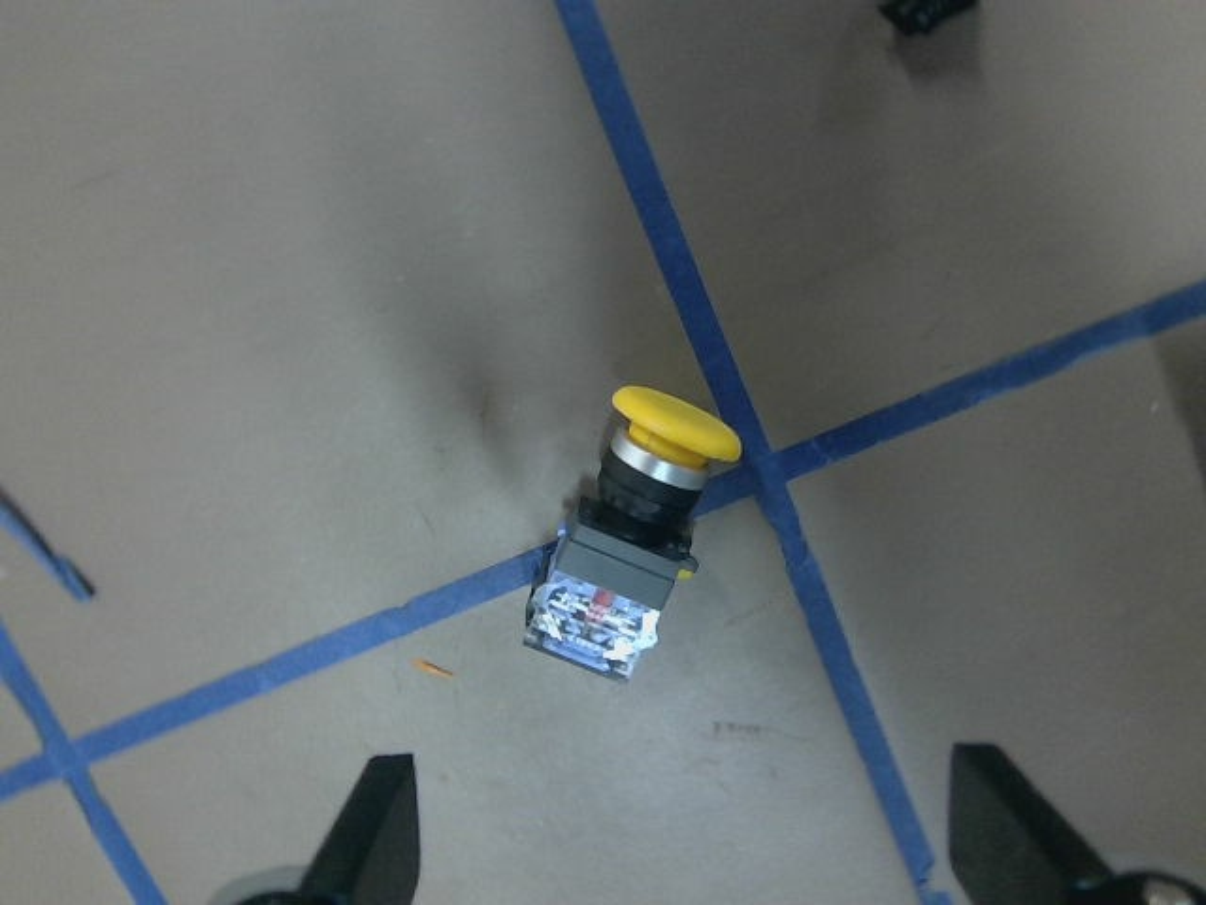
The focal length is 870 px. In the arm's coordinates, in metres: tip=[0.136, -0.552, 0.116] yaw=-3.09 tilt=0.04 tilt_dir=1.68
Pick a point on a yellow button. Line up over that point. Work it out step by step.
Yellow button: at (671, 428)
Spot straight below the gripper: (654, 614)
Error right in the picture ≈ 0.006 m
Error up in the picture ≈ 0.053 m
Picture right, in the arm's axes = (cos(yaw), sin(yaw)) = (cos(-3.09), sin(-3.09)) = (-0.999, -0.052)
Picture up, in the arm's axes = (-sin(yaw), cos(yaw)) = (0.052, -0.999)
Move = error right * picture right + error up * picture up = 0.006 * (-0.999, -0.052) + 0.053 * (0.052, -0.999) = (-0.003, -0.053) m
Goal = tip + move = (0.136, -0.552) + (-0.003, -0.053) = (0.133, -0.605) m
Distance to move = sqrt((-0.003)^2 + (-0.053)^2) = 0.053 m
Lined up before the move (within 0.02 m)? 0.053 >= 0.02, so no
